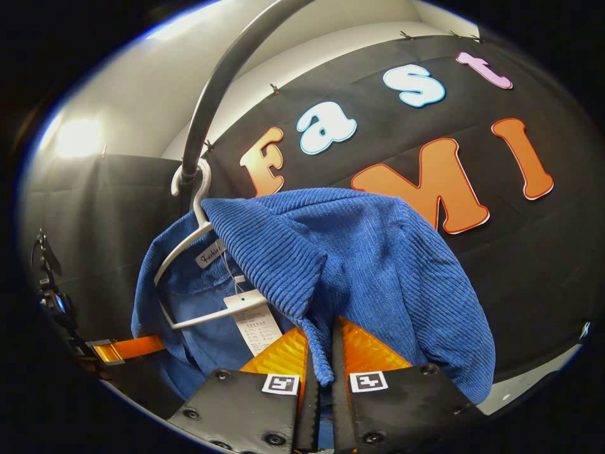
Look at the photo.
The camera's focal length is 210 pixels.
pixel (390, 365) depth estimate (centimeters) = 6.6
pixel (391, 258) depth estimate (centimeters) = 13.9
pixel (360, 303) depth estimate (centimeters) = 13.7
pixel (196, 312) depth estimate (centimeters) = 20.0
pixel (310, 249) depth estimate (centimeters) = 13.9
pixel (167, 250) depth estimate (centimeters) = 20.5
